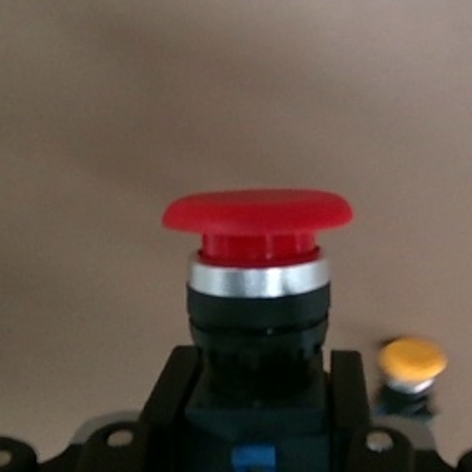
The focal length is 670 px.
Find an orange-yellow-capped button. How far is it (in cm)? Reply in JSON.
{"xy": [408, 360], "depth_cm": 43.1}
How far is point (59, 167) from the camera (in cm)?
41.3
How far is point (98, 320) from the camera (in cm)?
43.9
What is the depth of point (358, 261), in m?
0.438
